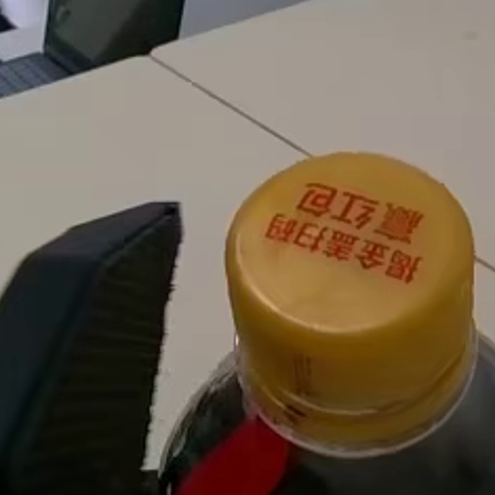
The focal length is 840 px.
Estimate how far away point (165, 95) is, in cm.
58.2
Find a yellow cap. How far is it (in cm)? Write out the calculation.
Position in the image: (348, 253)
Opposite edges: (233, 303), (471, 298)
Span in the image = sqrt((471 - 233)^2 + (303 - 298)^2) = 238 px
Physical span ≈ 2.6 cm
Distance from the camera = focal length * physical span / span in the image = 840 * 2.6 / 238 = 9.2 cm
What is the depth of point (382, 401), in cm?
9.1
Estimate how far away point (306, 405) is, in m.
0.092
